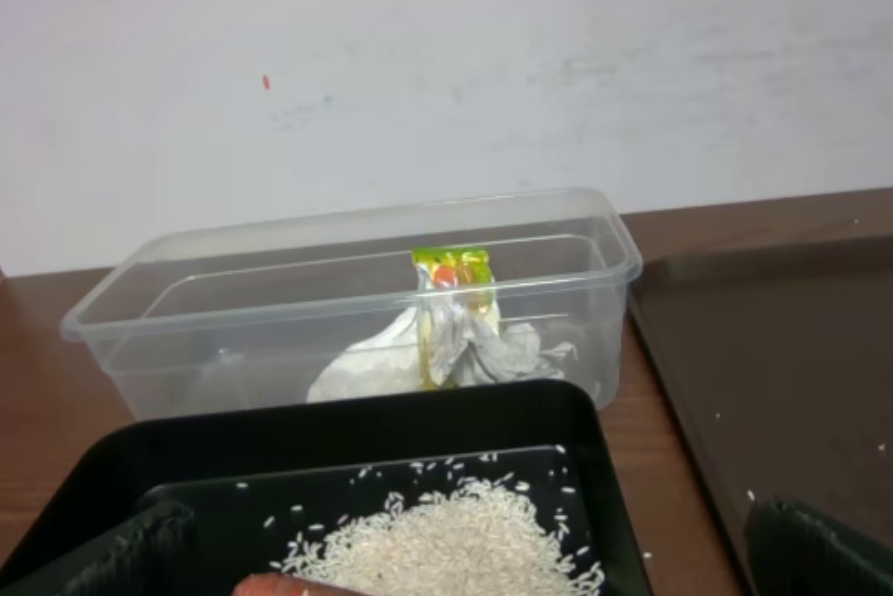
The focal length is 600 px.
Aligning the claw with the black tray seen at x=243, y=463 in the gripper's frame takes 12.9 cm left and 15.1 cm down.
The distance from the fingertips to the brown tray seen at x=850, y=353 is 37.0 cm.
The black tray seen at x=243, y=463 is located 28.0 cm from the end effector's fingertips.
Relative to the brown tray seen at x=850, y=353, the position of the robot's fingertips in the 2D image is lower.
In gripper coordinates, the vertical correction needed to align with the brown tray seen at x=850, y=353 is 11.2 cm down.
